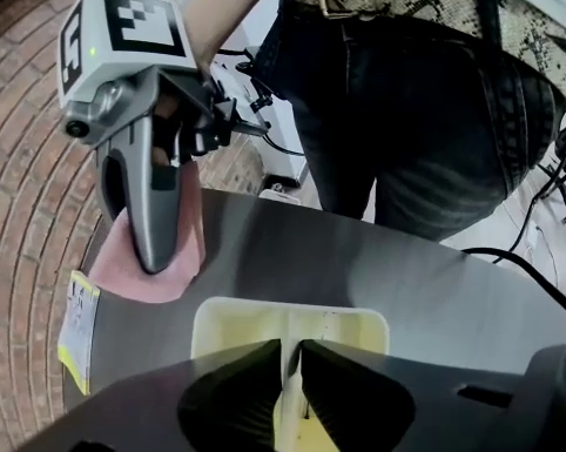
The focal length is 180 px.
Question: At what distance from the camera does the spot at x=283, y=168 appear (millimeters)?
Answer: About 1061 mm.

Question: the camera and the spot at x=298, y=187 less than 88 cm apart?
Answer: No

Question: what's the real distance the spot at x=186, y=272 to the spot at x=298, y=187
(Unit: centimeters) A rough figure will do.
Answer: Straight line: 106 cm.

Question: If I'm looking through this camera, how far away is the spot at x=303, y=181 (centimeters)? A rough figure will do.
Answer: About 117 cm.

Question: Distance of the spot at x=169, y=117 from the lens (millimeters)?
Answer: Close to 100 mm.

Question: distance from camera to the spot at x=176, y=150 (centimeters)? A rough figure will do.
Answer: It's about 11 cm away.

